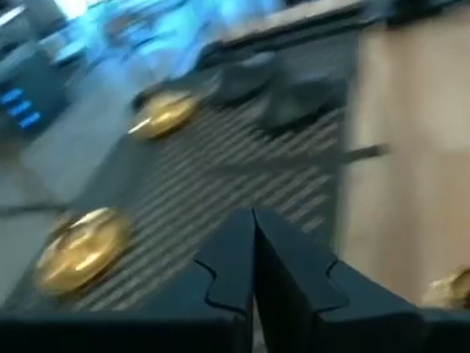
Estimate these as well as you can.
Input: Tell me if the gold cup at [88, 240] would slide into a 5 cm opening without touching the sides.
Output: No.
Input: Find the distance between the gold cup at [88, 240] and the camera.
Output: About 27.8 cm.
